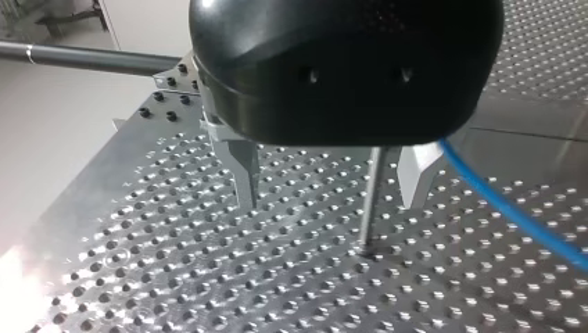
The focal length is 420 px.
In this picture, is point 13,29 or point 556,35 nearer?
point 556,35

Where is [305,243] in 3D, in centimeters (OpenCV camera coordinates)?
(0.5, 4.7, 30.7)

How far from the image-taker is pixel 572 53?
1.612 feet

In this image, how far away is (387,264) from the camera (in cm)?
29.3

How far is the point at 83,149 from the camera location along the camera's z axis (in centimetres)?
152.1

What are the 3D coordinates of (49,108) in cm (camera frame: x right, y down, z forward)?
(-100.8, -28.6, 170.9)

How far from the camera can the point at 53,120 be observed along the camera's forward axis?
65.03 inches

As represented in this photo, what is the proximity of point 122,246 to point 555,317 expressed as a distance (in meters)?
0.295

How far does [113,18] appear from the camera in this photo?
1832 millimetres

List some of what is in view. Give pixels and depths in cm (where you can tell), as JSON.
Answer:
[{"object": "cable", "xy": [508, 211]}, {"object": "thin post", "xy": [370, 201], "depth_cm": 26.8}]

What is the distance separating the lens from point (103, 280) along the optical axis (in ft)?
0.949

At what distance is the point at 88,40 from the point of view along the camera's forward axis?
6.764ft

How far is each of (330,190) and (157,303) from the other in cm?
15.4

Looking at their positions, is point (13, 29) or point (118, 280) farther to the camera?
point (13, 29)

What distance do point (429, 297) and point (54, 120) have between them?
1.751m

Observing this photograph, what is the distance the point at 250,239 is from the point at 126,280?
8.8 centimetres

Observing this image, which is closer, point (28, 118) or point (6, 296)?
point (6, 296)

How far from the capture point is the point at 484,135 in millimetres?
390
